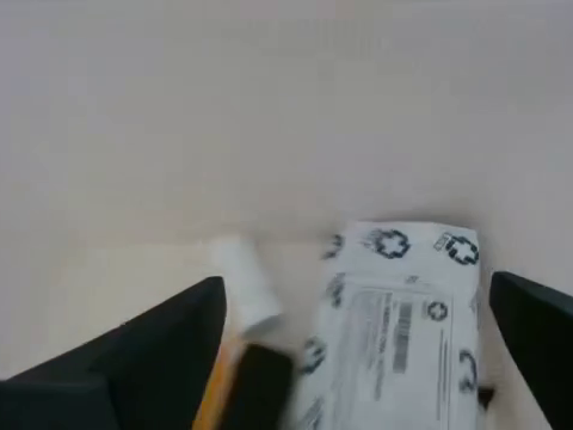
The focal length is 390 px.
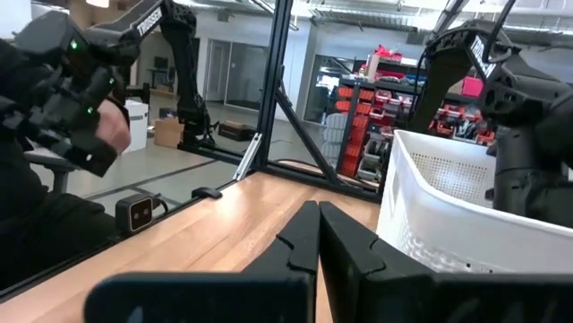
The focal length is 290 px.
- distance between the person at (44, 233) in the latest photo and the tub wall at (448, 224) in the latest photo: 0.740 m.
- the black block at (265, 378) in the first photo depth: 0.300 m.
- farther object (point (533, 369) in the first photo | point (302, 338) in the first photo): Point (302, 338) in the first photo.
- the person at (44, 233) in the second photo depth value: 0.588 m.
